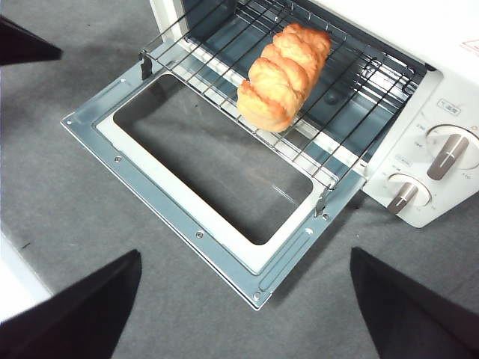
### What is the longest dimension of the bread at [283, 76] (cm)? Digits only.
9.8

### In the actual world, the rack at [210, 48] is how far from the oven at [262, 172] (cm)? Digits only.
18.3

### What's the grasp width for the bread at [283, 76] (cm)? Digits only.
5.6

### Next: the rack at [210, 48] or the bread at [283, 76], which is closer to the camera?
bread

